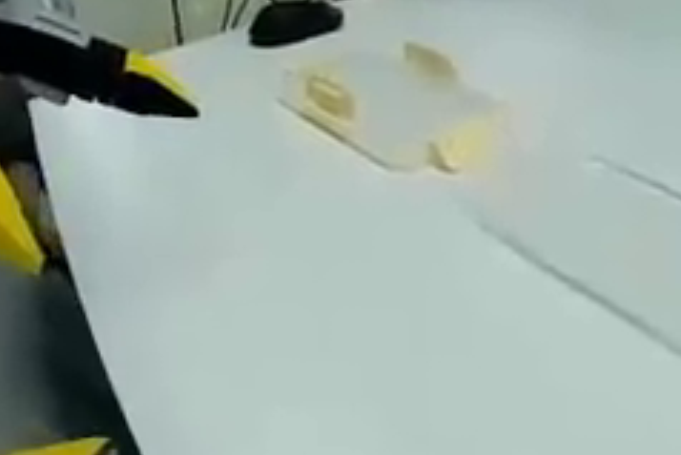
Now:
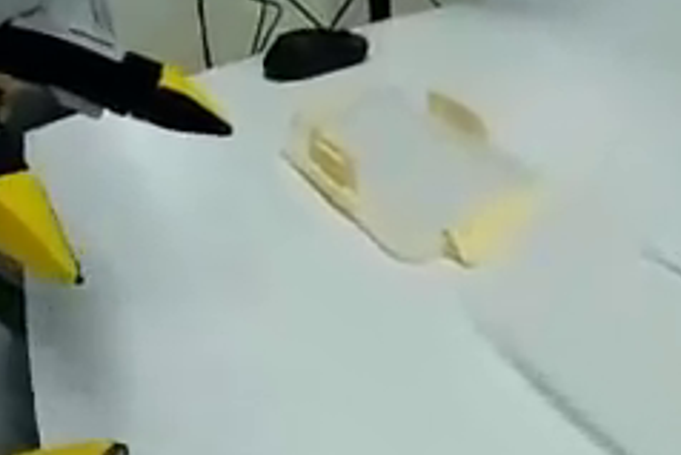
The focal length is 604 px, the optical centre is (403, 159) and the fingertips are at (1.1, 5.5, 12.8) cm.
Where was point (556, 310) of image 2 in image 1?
[531, 200]
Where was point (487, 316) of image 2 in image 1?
[473, 207]
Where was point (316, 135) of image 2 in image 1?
[313, 78]
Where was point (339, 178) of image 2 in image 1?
[335, 111]
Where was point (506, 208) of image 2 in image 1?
[482, 129]
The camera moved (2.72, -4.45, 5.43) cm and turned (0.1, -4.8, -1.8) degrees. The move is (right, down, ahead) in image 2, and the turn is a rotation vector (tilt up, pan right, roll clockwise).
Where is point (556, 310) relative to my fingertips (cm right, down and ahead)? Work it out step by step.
In image 1: (531, 200)
Lens distortion: small
Without the rotation = (531, 200) rotated by (-0.1, 4.8, 1.8) degrees = (584, 207)
Parallax in y = 207 - 310 = -103 px
Pixels from centre = 207 - 159 = 48 px
Depth = (focal length × move down - pixels from centre × move ahead) / parallax = (604 × (-4.45) - 48 × 5.43) / (-103) = (-2687.8 - 260.64) / (-103) = -2948.44 / (-103) = 28.6 cm
Right of the camera ≈ 7.6 cm
Down from the camera ≈ 7.5 cm
Offset = (right, down, depth) - fingertips = (7.6, 7.5, 28.6) - (1.1, 5.5, 12.8) = (6.5, 2.0, 15.8) cm
Between the fingers? no
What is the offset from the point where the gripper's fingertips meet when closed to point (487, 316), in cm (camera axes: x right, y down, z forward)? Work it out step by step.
In image 1: (473, 207)
Lens distortion: small
Without the rotation = (473, 207) rotated by (-0.1, 4.8, 1.8) degrees = (523, 212)
Parallax in y = 212 - 316 = -104 px
Pixels from centre = 212 - 159 = 53 px
Depth = (focal length × move down - pixels from centre × move ahead) / parallax = (604 × (-4.45) - 53 × 5.43) / (-104) = (-2687.8 - 287.79) / (-104) = -2975.59 / (-104) = 28.6 cm
Right of the camera ≈ 4.1 cm
Down from the camera ≈ 7.7 cm
Offset = (right, down, depth) - fingertips = (4.1, 7.7, 28.6) - (1.1, 5.5, 12.8) = (3.0, 2.2, 15.8) cm
Between the fingers? no
